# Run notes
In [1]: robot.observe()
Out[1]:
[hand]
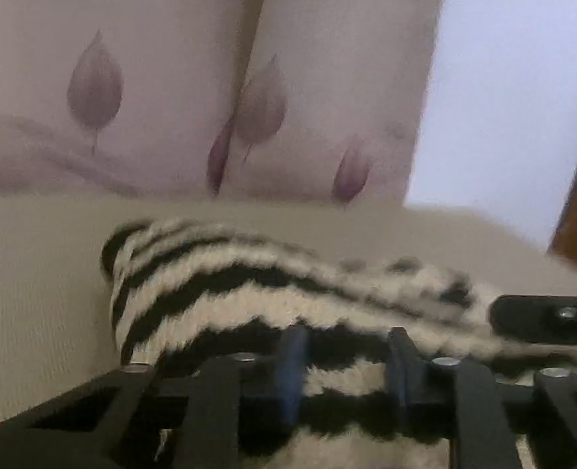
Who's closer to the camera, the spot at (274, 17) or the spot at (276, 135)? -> That would be the spot at (274, 17).
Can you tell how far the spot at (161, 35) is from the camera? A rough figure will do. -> Its depth is about 42 centimetres.
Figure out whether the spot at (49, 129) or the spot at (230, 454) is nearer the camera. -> The spot at (230, 454) is closest.
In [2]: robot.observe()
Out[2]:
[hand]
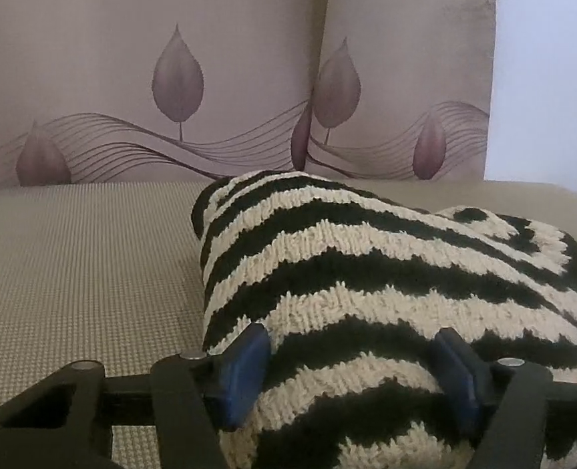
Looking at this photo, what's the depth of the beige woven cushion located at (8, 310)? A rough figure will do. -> Maybe 25 centimetres.
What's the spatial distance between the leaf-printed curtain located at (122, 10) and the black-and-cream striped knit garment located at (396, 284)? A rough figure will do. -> Roughly 38 centimetres.
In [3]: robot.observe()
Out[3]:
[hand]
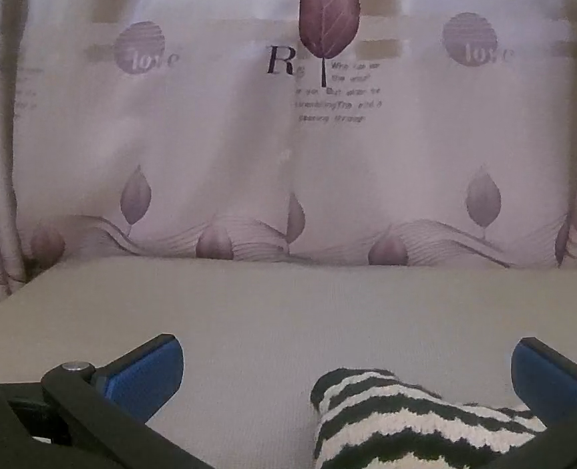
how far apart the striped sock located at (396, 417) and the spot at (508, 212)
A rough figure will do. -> They're about 51 centimetres apart.
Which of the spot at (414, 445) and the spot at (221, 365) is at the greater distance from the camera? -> The spot at (221, 365), it's more distant.
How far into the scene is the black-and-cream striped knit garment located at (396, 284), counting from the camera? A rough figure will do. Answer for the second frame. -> Looks like 17 centimetres.
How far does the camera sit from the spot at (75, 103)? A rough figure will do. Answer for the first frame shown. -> 41 centimetres from the camera.
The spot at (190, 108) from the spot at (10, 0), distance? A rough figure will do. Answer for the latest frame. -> Around 31 centimetres, point to point.
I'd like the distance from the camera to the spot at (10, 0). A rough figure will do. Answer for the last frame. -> The camera is 55 centimetres from the spot at (10, 0).
